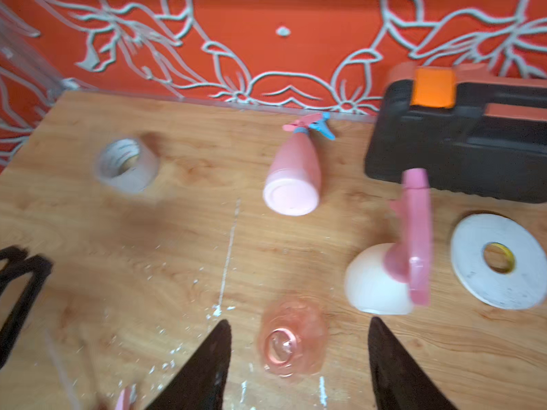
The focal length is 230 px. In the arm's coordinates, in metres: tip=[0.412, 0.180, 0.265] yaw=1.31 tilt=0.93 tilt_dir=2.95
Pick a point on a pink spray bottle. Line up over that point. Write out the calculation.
Pink spray bottle: pixel (386, 281)
Going straight down, the gripper lands at: (318, 324)
Offset right in the picture ≈ 0.069 m
Offset up in the picture ≈ 0.036 m
Picture right, in the arm's axes = (cos(yaw), sin(yaw)) = (cos(1.31), sin(1.31)) = (0.258, 0.966)
Picture up, in the arm's axes = (-sin(yaw), cos(yaw)) = (-0.966, 0.258)
Move = offset right × picture right + offset up × picture up = 0.069 × (0.258, 0.966) + 0.036 × (-0.966, 0.258) = (-0.017, 0.076) m
Goal = tip + move = (0.412, 0.180) + (-0.017, 0.076) = (0.395, 0.256) m
Length of the move = √((-0.017)² + 0.076²) = 0.078 m
Lined up already (within 0.02 m)? 0.078 ≥ 0.02, so no
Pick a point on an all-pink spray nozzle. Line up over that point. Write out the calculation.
All-pink spray nozzle: pixel (407, 261)
Going straight down, the gripper lands at: (318, 324)
Offset right in the picture ≈ 0.068 m
Offset up in the picture ≈ 0.039 m
Picture right, in the arm's axes = (cos(yaw), sin(yaw)) = (cos(1.31), sin(1.31)) = (0.258, 0.966)
Picture up, in the arm's axes = (-sin(yaw), cos(yaw)) = (-0.966, 0.258)
Move = offset right × picture right + offset up × picture up = 0.068 × (0.258, 0.966) + 0.039 × (-0.966, 0.258) = (-0.020, 0.076) m
Goal = tip + move = (0.412, 0.180) + (-0.020, 0.076) = (0.392, 0.256) m
Length of the move = √((-0.020)² + 0.076²) = 0.079 m
Lined up already (within 0.02 m)? 0.079 ≥ 0.02, so no
